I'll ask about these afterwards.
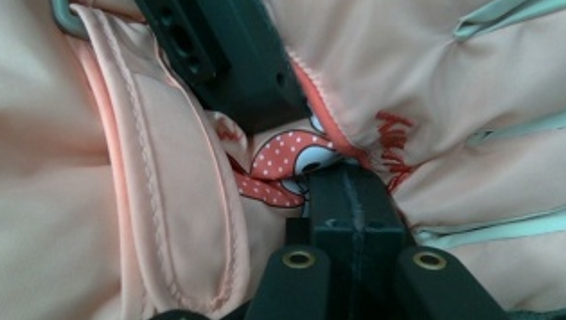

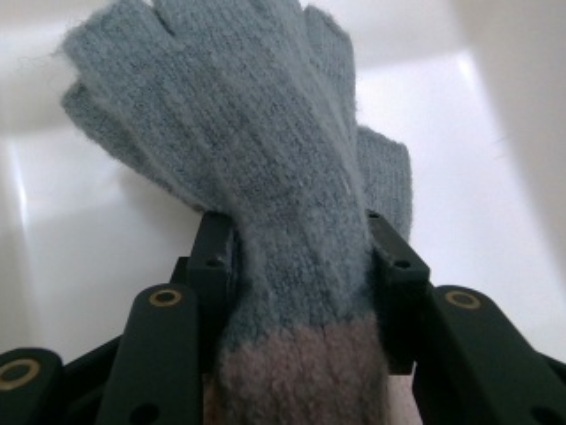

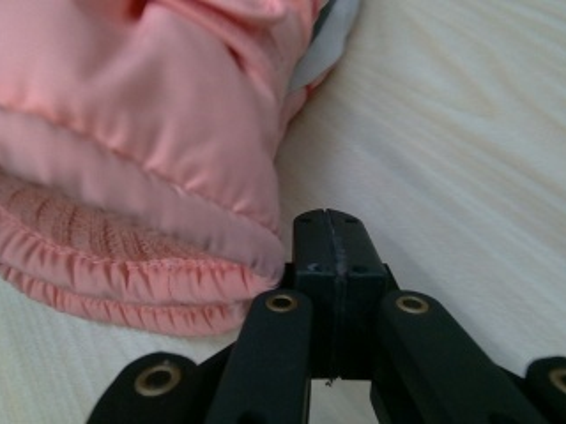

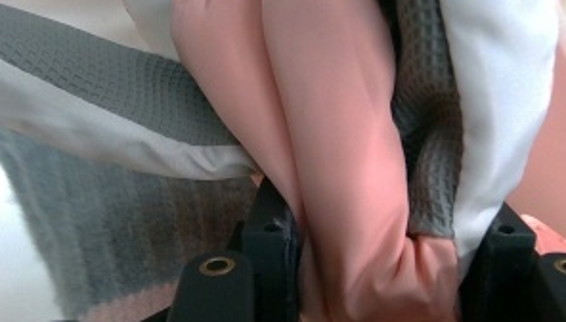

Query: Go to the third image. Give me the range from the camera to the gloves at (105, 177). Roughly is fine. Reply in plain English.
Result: Estimated at 7 cm.
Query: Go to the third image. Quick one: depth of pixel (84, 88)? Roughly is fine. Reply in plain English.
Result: Around 8 cm.
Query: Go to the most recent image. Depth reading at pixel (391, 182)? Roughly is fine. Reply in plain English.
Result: The camera is 7 cm from pixel (391, 182).
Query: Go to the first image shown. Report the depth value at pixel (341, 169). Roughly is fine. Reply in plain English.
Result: Approximately 10 cm.
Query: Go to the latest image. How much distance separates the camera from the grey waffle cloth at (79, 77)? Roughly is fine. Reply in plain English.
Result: The camera is 9 cm from the grey waffle cloth at (79, 77).
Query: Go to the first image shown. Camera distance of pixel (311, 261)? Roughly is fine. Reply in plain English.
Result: 7 cm, roughly.
